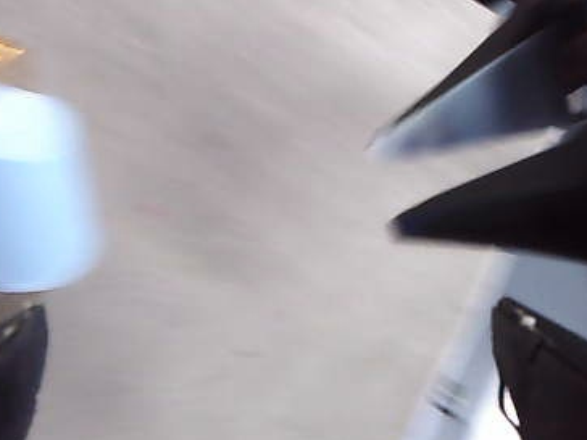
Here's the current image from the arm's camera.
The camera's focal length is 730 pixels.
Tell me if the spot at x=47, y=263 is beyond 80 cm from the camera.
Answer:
No.
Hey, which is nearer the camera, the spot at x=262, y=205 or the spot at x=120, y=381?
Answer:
The spot at x=120, y=381.
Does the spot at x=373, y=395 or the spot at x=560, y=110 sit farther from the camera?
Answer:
The spot at x=373, y=395 is deeper.
